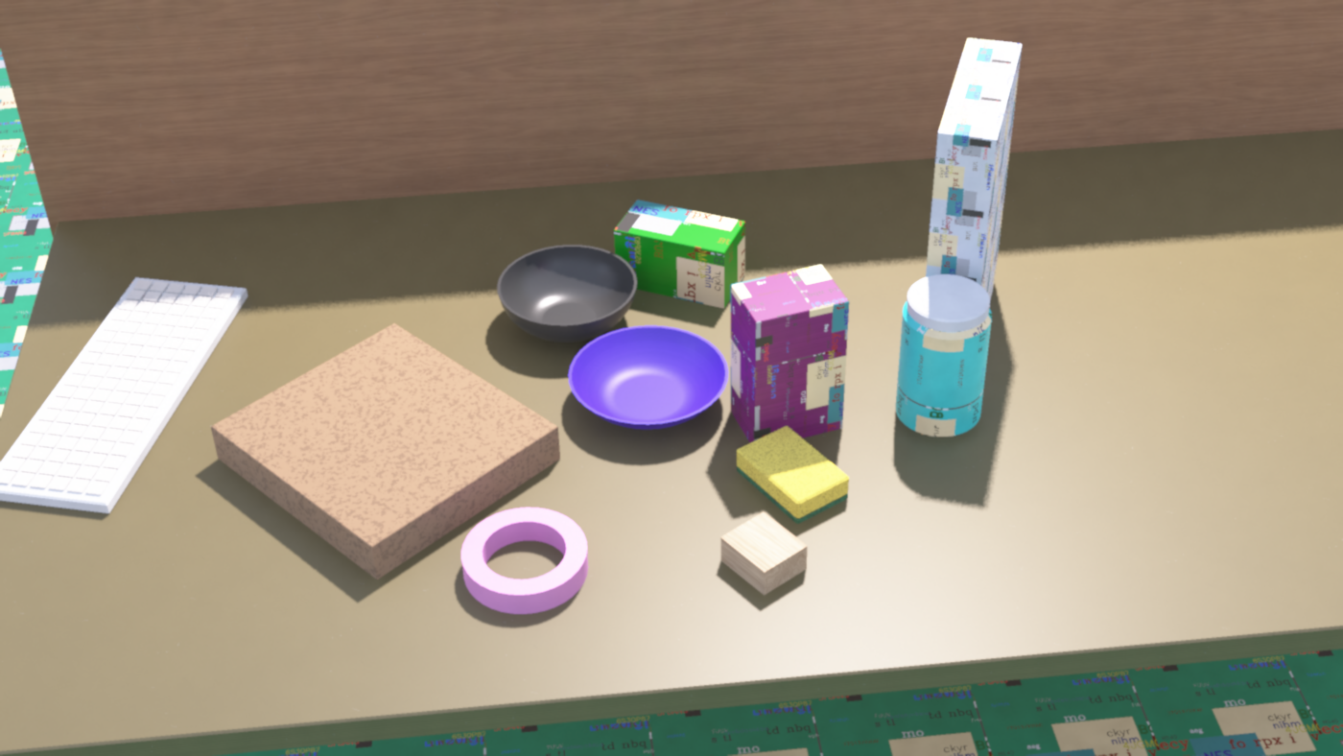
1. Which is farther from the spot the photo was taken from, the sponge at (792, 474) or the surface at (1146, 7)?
the surface at (1146, 7)
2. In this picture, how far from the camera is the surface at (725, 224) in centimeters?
194 cm
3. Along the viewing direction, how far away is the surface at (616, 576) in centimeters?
162 cm
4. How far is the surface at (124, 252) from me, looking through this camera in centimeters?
205 cm
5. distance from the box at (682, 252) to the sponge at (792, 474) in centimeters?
34 cm
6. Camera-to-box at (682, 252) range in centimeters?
192 cm
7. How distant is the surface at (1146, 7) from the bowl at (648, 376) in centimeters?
76 cm
